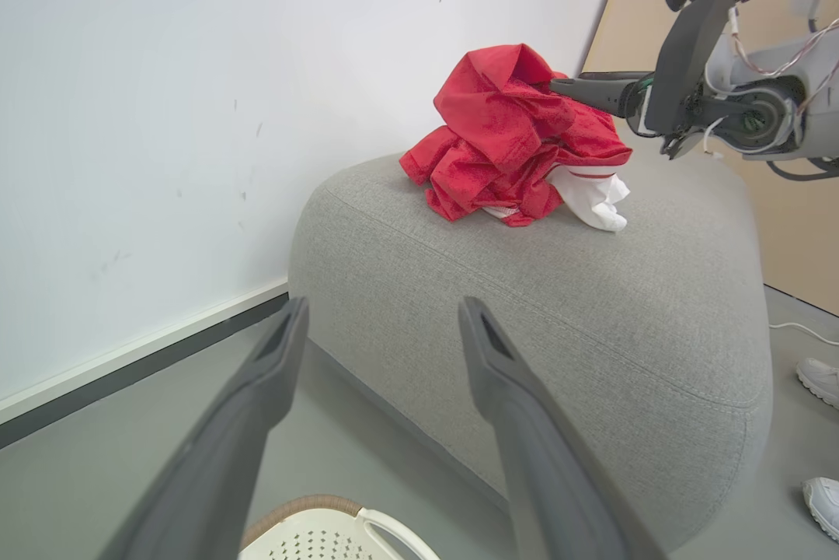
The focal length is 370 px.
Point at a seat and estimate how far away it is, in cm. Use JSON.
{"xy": [583, 310], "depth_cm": 33.8}
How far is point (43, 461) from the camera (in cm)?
44.1
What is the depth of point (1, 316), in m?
0.385
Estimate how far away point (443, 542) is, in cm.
46.1
